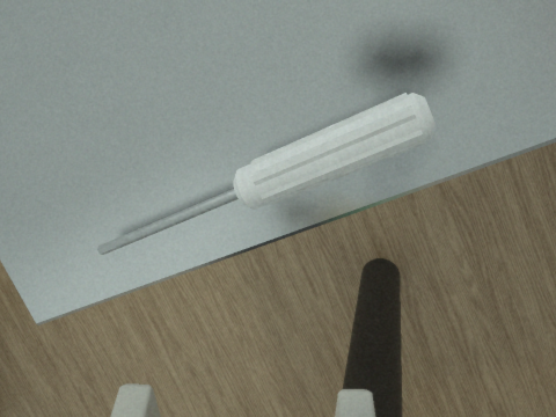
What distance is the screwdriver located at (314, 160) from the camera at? 172 millimeters.
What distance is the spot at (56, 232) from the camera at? 230 millimeters.
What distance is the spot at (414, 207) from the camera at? 1087 millimeters.
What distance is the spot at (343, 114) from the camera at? 183 millimeters.
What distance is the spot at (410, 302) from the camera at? 1153 millimeters.
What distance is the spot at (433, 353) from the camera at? 1176 millimeters.
